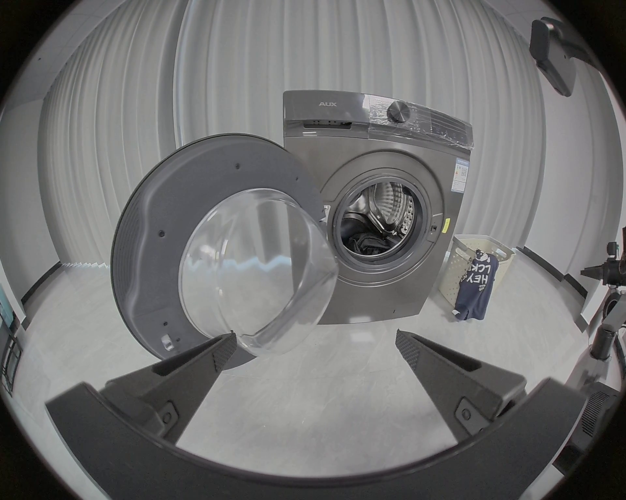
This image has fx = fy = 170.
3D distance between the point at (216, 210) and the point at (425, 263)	67.1 cm
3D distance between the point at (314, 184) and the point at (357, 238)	41.7 cm
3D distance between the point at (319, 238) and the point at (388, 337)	60.5 cm
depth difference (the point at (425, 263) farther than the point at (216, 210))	36.6 cm
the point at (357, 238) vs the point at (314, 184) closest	the point at (314, 184)
